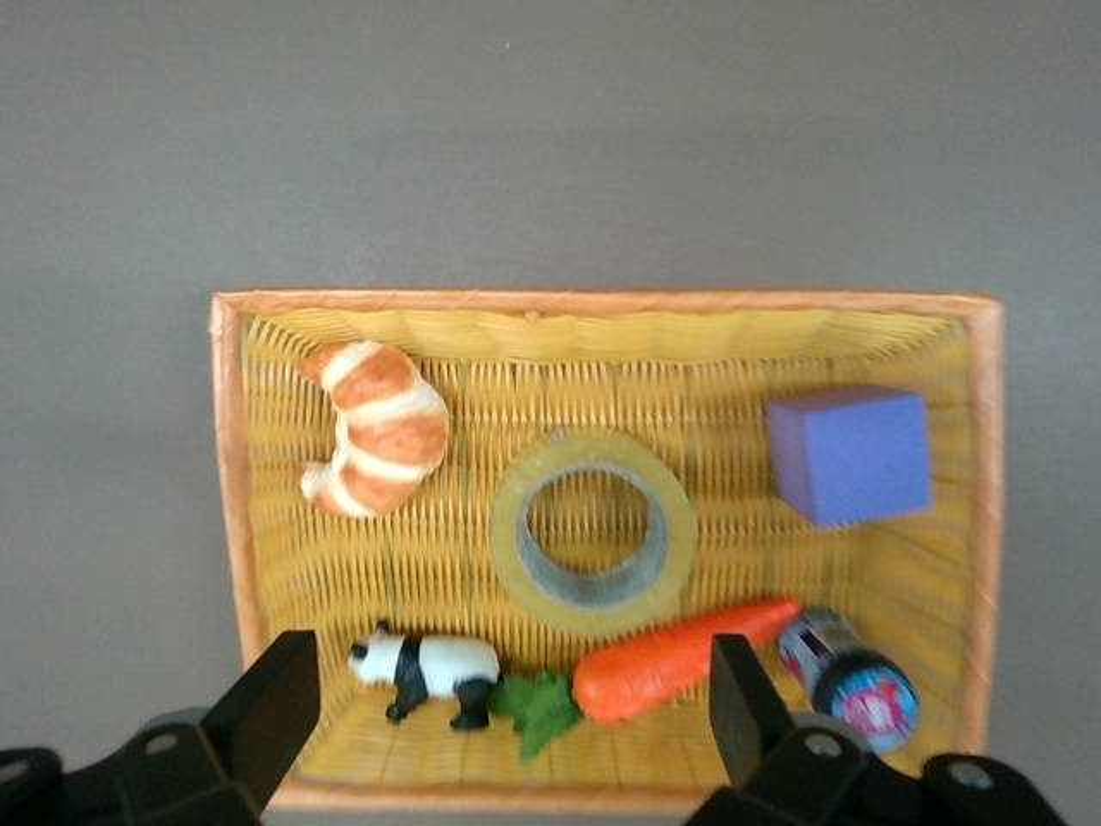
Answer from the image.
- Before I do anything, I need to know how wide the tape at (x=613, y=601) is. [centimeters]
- roughly 11.0 cm
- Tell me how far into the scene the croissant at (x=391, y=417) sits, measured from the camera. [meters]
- I'd say 0.349 m.
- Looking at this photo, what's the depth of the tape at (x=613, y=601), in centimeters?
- About 37.5 cm.
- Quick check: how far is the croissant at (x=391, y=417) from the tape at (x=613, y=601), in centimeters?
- ~15.9 cm
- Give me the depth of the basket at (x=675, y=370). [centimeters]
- The camera is 39.4 cm from the basket at (x=675, y=370).
